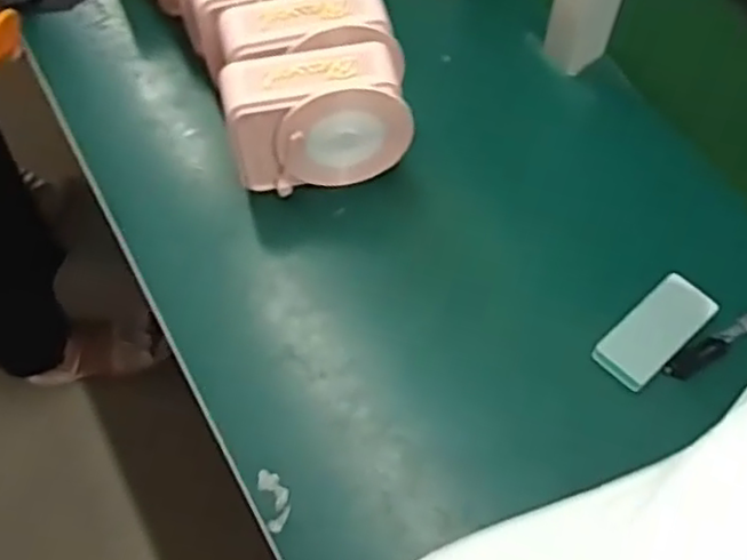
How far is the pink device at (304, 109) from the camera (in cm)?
58.3
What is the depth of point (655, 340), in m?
0.545
